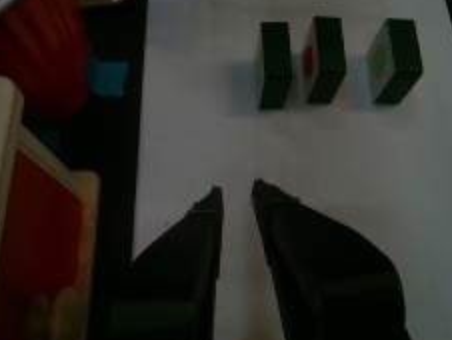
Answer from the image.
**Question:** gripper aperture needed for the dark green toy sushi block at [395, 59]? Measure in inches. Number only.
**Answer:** 1.5

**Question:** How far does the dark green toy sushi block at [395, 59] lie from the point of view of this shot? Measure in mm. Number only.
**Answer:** 218

